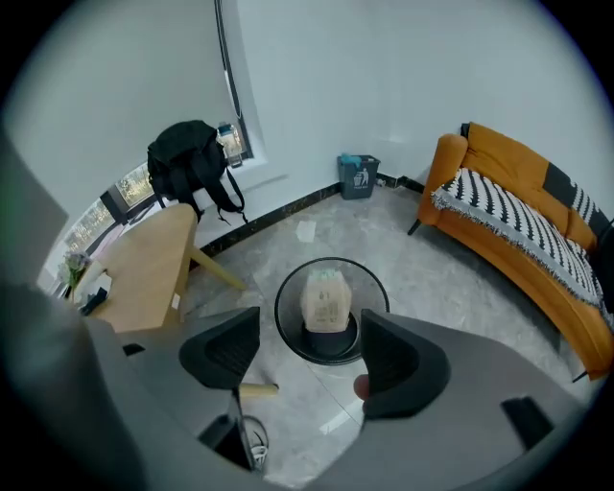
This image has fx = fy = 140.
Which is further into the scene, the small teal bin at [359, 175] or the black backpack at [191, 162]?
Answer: the small teal bin
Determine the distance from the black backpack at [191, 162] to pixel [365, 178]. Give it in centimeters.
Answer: 99.1 centimeters
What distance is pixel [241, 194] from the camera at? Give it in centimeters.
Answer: 66.8 centimeters
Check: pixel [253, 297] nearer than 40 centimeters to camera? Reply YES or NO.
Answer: NO
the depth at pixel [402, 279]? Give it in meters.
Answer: 0.549 meters
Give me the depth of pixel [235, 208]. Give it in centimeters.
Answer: 68.4 centimeters
